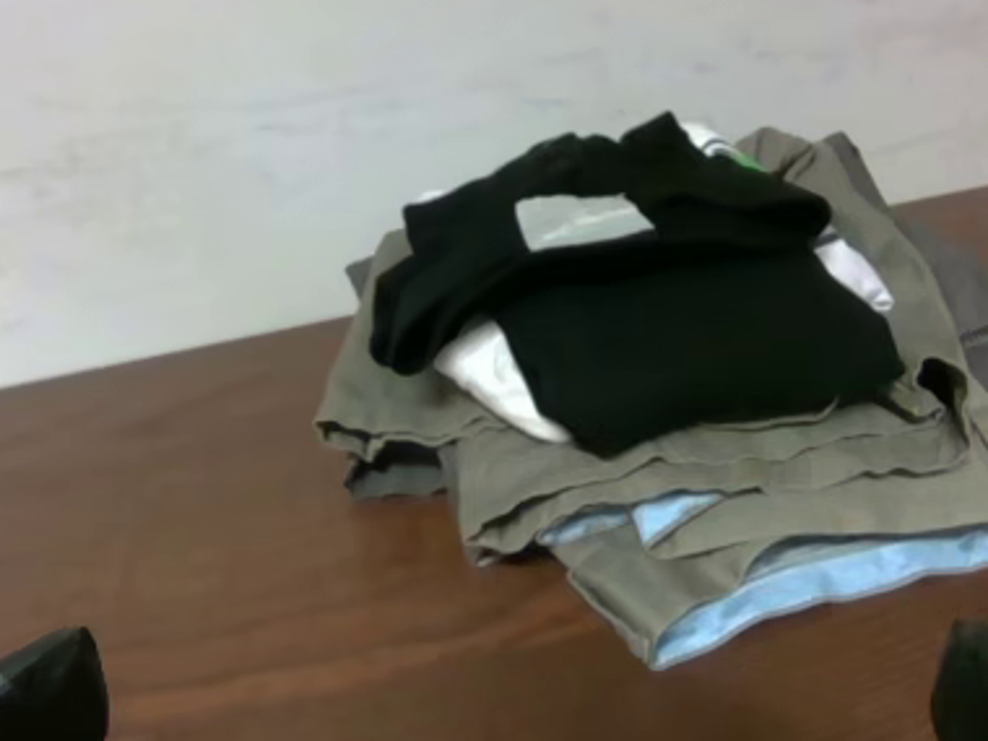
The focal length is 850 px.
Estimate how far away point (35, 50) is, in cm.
50.3
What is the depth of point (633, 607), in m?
0.30
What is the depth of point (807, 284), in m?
0.35
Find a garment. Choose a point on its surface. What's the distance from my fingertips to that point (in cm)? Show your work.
Where the fingertips would meet: pixel (510, 696), depth ≈ 9.5 cm
Garment: pixel (643, 367), depth ≈ 33.4 cm
Forward = object depth - fingertip depth = 33.4 - 9.5 = 23.9 cm
Right of the fingertips ≈ 5.2 cm
Down from the fingertips ≈ -4.2 cm
Total distance = sqrt(forward^2 + right^2 + down^2) = sqrt(23.9^2 + 5.2^2 + (-4.2)^2) = 24.8 cm
